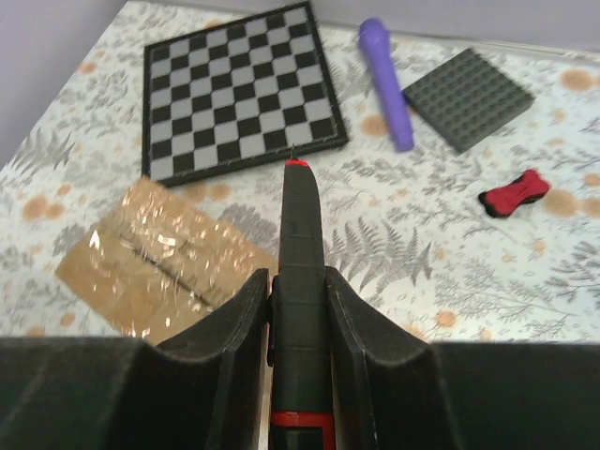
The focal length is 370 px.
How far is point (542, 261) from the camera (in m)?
0.436
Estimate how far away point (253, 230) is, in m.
0.516
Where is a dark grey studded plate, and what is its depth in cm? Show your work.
Location: (465, 97)
Opposite edges: (430, 123), (503, 74)
Span in the image = √((503 - 430)² + (123 - 74)²) = 88 px
Real span ≈ 13.0 cm
Distance from the camera = focal length × real span / span in the image = 370 × 13.0 / 88 = 54.7 cm
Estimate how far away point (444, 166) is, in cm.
50.4
